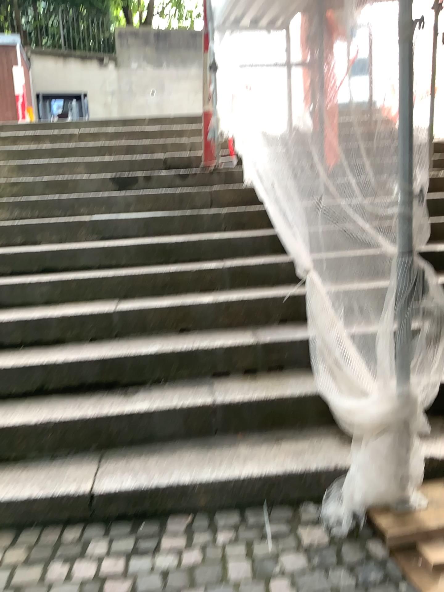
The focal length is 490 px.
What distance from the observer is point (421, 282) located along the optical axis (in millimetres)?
1720

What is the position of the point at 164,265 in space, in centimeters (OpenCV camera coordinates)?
(-38, -16, 330)

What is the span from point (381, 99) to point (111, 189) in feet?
9.14

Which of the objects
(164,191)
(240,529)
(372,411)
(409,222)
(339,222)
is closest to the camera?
(409,222)

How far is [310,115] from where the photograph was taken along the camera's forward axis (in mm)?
2908

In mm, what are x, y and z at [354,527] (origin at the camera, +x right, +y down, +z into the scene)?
(490, 878, 1820)

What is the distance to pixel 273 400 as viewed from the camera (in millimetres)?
2389

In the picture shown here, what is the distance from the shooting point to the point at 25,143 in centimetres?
492

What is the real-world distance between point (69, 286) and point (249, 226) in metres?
1.38

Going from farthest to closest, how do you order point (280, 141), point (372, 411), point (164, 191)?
point (164, 191) > point (280, 141) > point (372, 411)

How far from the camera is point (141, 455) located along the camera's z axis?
2127 mm

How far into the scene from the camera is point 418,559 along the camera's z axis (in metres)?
1.67

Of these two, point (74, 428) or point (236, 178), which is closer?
point (74, 428)

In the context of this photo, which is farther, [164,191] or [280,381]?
[164,191]

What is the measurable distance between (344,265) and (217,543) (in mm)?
1359

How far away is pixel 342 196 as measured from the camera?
2.38 meters

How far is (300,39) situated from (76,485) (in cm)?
258

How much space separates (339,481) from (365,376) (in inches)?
18.8

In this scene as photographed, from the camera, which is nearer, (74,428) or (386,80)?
(386,80)

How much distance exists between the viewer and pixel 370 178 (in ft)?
6.61

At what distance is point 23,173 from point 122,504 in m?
3.28

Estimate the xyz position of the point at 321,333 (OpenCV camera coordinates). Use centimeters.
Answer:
(53, 23, 259)

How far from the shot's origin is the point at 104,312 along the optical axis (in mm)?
2943
